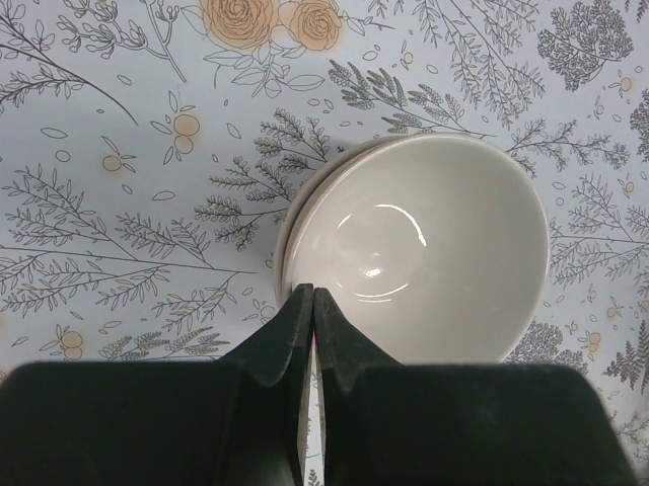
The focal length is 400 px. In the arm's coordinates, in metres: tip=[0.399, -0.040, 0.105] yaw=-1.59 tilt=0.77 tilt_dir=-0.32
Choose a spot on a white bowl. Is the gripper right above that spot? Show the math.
White bowl: pixel (422, 235)
Spot straight below the gripper: (273, 256)
Offset right in the image ≈ 0.069 m
Offset up in the image ≈ 0.015 m
Image right, in the arm's axes = (cos(yaw), sin(yaw)) = (cos(-1.59), sin(-1.59)) = (-0.019, -1.000)
Image up, in the arm's axes = (-sin(yaw), cos(yaw)) = (1.000, -0.019)
Move = offset right × image right + offset up × image up = 0.069 × (-0.019, -1.000) + 0.015 × (1.000, -0.019) = (0.014, -0.069) m
New position = tip + move = (0.399, -0.040) + (0.014, -0.069) = (0.413, -0.109) m
Distance to move = √(0.014² + (-0.069)²) = 0.070 m
Lined up (within 0.02 m)? 0.070 ≥ 0.02, so no
